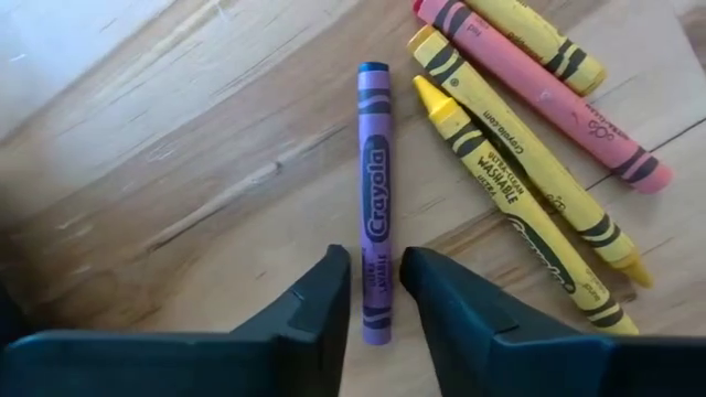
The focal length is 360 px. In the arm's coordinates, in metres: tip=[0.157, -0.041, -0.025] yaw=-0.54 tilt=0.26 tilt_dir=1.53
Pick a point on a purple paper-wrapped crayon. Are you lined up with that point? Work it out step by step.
Purple paper-wrapped crayon: pixel (375, 199)
Where the gripper would land: (388, 263)
Gap right in the picture ≈ -0.003 m
Gap up in the picture ≈ 0.021 m
Picture right, in the arm's axes = (cos(yaw), sin(yaw)) = (cos(-0.54), sin(-0.54)) = (0.858, -0.514)
Picture up, in the arm's axes = (-sin(yaw), cos(yaw)) = (0.514, 0.858)
Move = gap right * picture right + gap up * picture up = -0.003 * (0.858, -0.514) + 0.021 * (0.514, 0.858) = (0.008, 0.020) m
Target = tip + move = (0.157, -0.041) + (0.008, 0.020) = (0.165, -0.021) m
Distance to move = sqrt(0.008^2 + 0.020^2) = 0.022 m
Lined up (within 0.02 m)? 0.022 >= 0.02, so no
